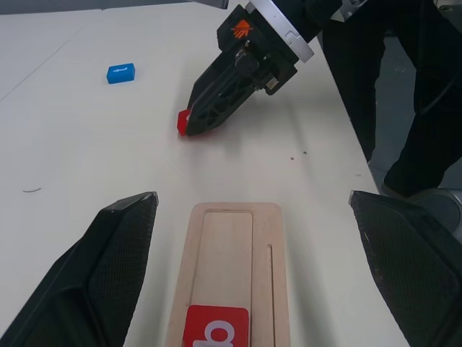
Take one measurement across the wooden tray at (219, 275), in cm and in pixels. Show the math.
True size: about 6.0 cm
Opposite edges: (179, 275), (285, 275)
Size in the image = 285 - 179 = 106 px
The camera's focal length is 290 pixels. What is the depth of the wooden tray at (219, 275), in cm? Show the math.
Distance from the camera = focal length * true size / size in the image = 290 * 6.0 / 106 = 16.4 cm
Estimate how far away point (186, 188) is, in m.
0.22
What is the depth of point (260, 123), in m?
0.26
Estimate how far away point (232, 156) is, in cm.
23.5
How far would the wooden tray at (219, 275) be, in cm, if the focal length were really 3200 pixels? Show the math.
Distance from the camera = focal length * true size / size in the image = 3200 * 6.0 / 106 = 181.1 cm
